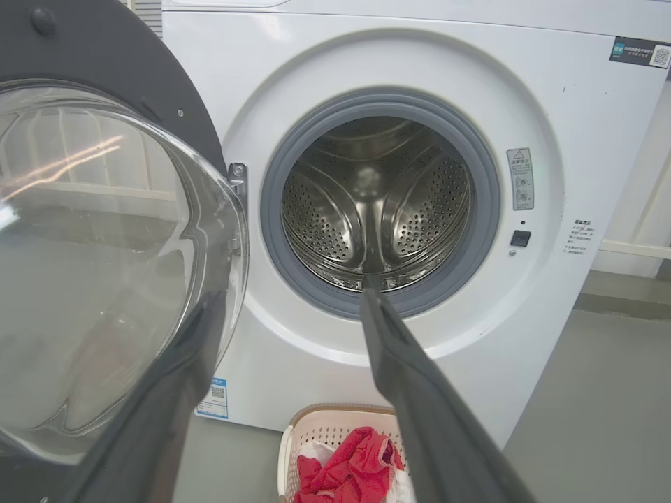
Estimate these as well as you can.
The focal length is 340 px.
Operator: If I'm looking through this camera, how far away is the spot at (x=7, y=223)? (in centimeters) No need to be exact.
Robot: ~19 centimeters
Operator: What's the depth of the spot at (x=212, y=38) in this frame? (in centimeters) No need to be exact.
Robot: ~43 centimeters
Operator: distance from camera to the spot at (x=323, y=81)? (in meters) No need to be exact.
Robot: ~0.46 meters
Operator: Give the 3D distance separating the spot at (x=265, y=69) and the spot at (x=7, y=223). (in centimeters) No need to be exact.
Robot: ~35 centimeters
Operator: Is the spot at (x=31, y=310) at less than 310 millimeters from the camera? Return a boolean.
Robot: True
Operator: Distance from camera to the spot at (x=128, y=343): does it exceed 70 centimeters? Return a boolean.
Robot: False
